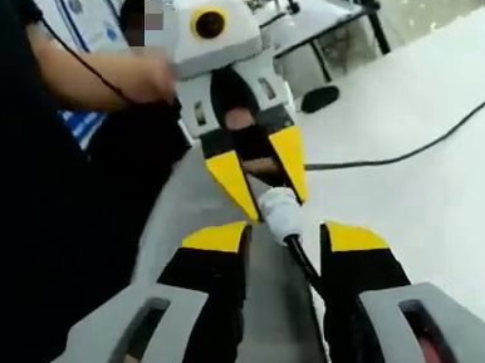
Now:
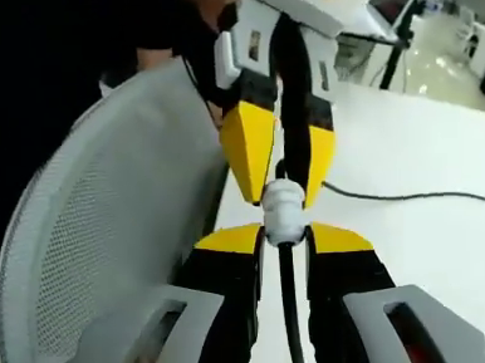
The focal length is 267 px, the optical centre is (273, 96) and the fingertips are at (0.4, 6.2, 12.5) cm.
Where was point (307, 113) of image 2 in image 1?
[266, 128]
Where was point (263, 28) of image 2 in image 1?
[201, 95]
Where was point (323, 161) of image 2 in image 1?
[295, 156]
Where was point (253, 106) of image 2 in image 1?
[216, 157]
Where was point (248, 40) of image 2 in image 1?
[194, 114]
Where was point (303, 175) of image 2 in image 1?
[287, 177]
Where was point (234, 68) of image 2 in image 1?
[195, 141]
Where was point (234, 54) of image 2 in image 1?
[190, 132]
